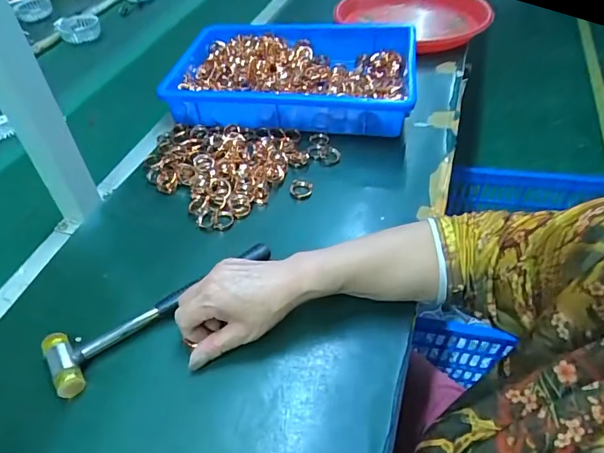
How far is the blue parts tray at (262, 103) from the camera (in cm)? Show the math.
Edge pixels: (156, 90), (417, 90)
True span ≈ 44.4 cm
Span in pixels = 417 - 156 = 261 px
Focal length ≈ 430 px
Depth = focal length · true span / span in pixels = 430 · 44.4 / 261 = 73.1 cm
